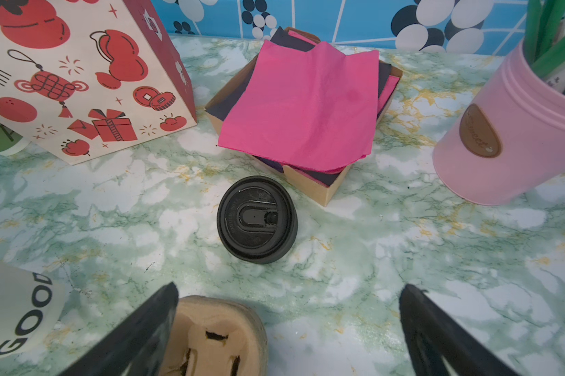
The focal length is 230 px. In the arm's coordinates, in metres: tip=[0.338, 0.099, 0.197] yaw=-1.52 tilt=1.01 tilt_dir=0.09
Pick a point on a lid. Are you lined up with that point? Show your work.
Lid: at (258, 219)
Spot straight below the gripper: (295, 306)
Error right in the image ≈ -0.036 m
Error up in the image ≈ 0.075 m
Image right, in the arm's axes = (cos(yaw), sin(yaw)) = (cos(-1.52), sin(-1.52)) = (0.051, -0.999)
Image up, in the arm's axes = (-sin(yaw), cos(yaw)) = (0.999, 0.051)
Move = error right × image right + error up × image up = -0.036 × (0.051, -0.999) + 0.075 × (0.999, 0.051) = (0.073, 0.040) m
New position = tip + move = (0.338, 0.099) + (0.073, 0.040) = (0.411, 0.139) m
Length of the move = √(0.073² + 0.040²) = 0.083 m
Lined up (within 0.02 m)? 0.083 ≥ 0.02, so no
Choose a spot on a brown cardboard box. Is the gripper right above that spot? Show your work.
Brown cardboard box: at (317, 191)
Spot straight below the gripper: (295, 306)
Error right in the image ≈ 0.031 m
Error up in the image ≈ 0.111 m
Image right, in the arm's axes = (cos(yaw), sin(yaw)) = (cos(-1.52), sin(-1.52)) = (0.051, -0.999)
Image up, in the arm's axes = (-sin(yaw), cos(yaw)) = (0.999, 0.051)
Move = error right × image right + error up × image up = 0.031 × (0.051, -0.999) + 0.111 × (0.999, 0.051) = (0.112, -0.025) m
New position = tip + move = (0.338, 0.099) + (0.112, -0.025) = (0.450, 0.074) m
Length of the move = √(0.112² + (-0.025)²) = 0.115 m
Lined up (within 0.02 m)? 0.115 ≥ 0.02, so no
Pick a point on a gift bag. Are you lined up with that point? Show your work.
Gift bag: at (58, 55)
Spot straight below the gripper: (295, 306)
Error right in the image ≈ -0.246 m
Error up in the image ≈ 0.219 m
Image right, in the arm's axes = (cos(yaw), sin(yaw)) = (cos(-1.52), sin(-1.52)) = (0.051, -0.999)
Image up, in the arm's axes = (-sin(yaw), cos(yaw)) = (0.999, 0.051)
Move = error right × image right + error up × image up = -0.246 × (0.051, -0.999) + 0.219 × (0.999, 0.051) = (0.206, 0.257) m
New position = tip + move = (0.338, 0.099) + (0.206, 0.257) = (0.544, 0.356) m
Length of the move = √(0.206² + 0.257²) = 0.329 m
Lined up (within 0.02 m)? 0.329 ≥ 0.02, so no
